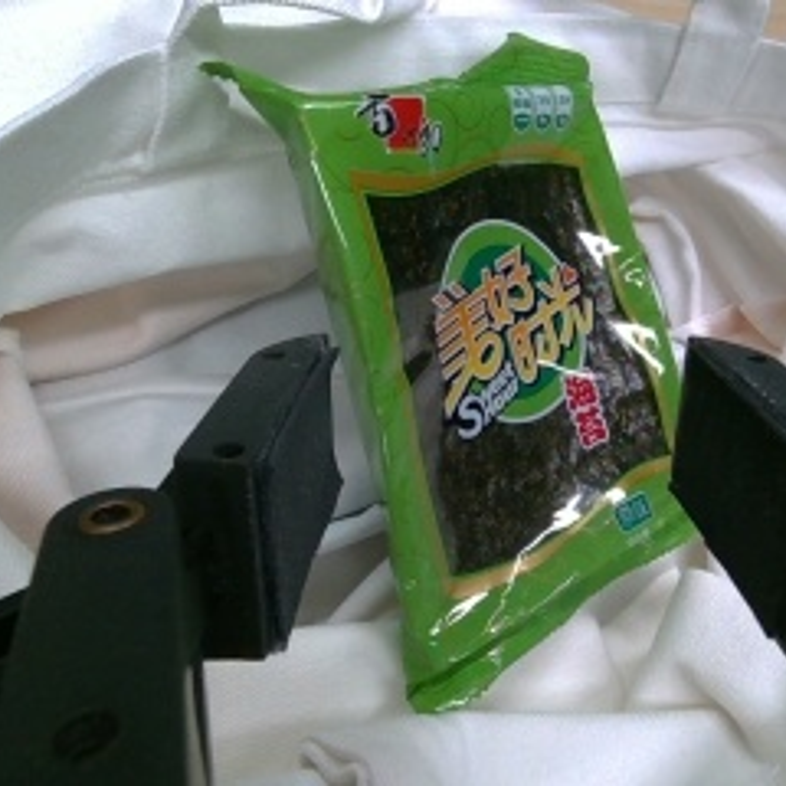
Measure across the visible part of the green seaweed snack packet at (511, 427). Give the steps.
Physical size ≈ 12.8 cm
Opposite edges: (403, 88), (572, 615)
Apparent size = √((572 - 403)² + (615 - 88)²) = 553 px
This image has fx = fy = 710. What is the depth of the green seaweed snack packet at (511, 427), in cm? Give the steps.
Distance from the camera = focal length × physical size / apparent size = 710 × 12.8 / 553 = 16.4 cm
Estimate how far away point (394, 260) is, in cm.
15.1
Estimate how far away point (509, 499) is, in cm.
17.0
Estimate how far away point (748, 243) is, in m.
0.259
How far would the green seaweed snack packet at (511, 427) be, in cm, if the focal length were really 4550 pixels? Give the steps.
Distance from the camera = focal length × physical size / apparent size = 4550 × 12.8 / 553 = 105.3 cm
